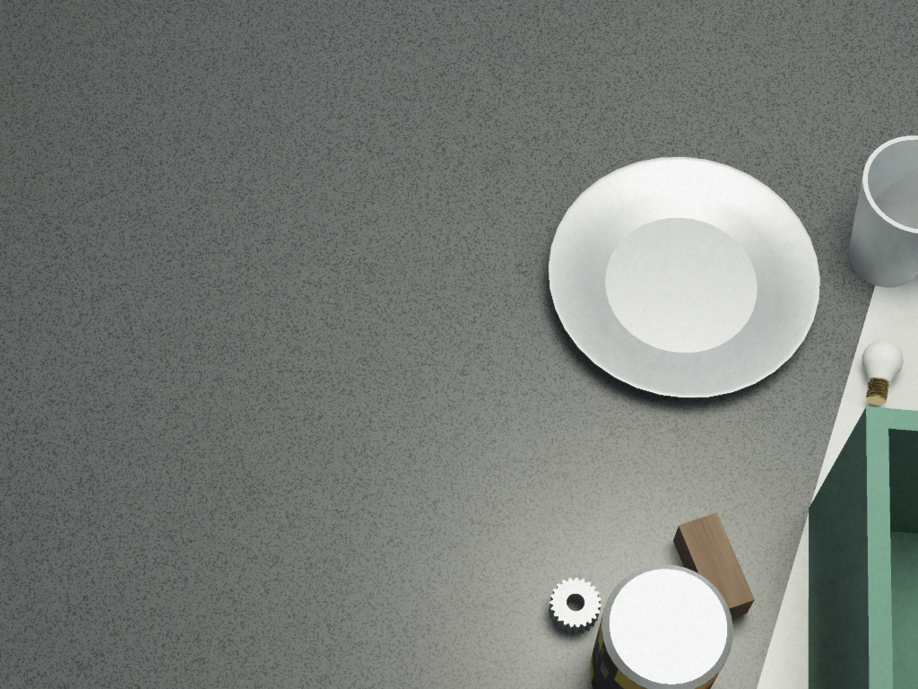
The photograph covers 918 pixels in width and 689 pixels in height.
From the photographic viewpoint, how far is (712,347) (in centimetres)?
111.3

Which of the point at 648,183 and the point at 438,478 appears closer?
the point at 438,478

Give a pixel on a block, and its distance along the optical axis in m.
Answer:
[714, 561], 1.021 m

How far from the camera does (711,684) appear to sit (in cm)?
94.1

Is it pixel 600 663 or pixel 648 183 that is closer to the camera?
pixel 600 663

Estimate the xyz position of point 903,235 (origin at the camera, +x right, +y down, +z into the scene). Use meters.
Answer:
(0.284, -0.070, 1.051)

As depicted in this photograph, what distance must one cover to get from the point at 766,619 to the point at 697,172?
318 mm

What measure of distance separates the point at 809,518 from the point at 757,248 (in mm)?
196

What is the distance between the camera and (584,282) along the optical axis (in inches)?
44.36

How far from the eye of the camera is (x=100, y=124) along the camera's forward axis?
1195mm

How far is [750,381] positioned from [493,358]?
0.172 metres

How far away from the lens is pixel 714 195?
1.153 meters

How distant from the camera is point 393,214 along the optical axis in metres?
1.162

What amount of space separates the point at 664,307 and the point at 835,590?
0.827ft

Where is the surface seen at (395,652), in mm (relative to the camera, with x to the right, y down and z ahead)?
(-40, 193, 1030)

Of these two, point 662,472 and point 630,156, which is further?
point 630,156

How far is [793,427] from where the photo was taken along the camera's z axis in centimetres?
109.2

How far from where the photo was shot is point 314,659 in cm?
102.8

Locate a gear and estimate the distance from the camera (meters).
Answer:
(580, 597), 1.029 meters
